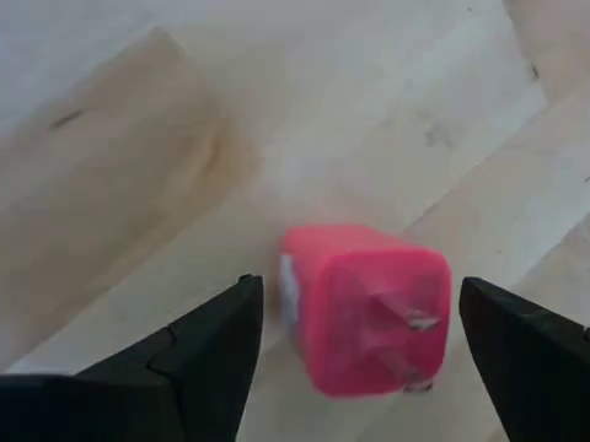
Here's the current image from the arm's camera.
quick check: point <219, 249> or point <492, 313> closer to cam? point <492, 313>
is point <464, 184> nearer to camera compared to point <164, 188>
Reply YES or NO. NO
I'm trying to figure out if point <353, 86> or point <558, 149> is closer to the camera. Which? point <353, 86>
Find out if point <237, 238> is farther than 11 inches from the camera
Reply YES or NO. NO
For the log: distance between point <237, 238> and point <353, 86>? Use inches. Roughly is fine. 2 inches
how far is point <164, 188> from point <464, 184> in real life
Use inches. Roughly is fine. 4 inches
